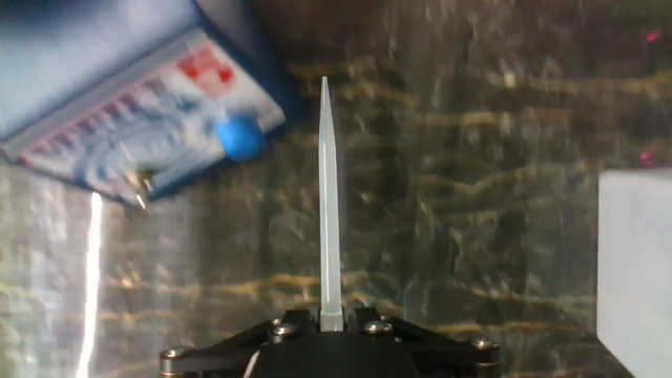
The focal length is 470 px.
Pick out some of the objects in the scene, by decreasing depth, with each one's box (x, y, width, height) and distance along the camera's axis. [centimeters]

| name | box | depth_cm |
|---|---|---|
| white box | [596, 169, 76, 209] | 27.6 |
| blue and white box | [0, 0, 307, 205] | 18.8 |

